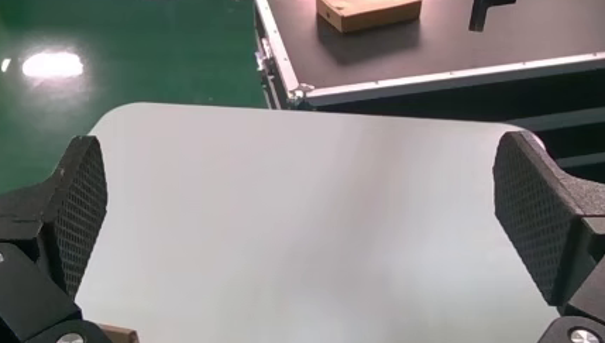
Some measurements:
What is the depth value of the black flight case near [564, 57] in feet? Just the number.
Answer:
5.0
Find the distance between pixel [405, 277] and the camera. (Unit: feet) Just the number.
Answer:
2.0
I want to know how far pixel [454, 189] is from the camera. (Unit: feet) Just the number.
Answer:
2.3
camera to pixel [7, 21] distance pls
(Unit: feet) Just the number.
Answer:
9.2
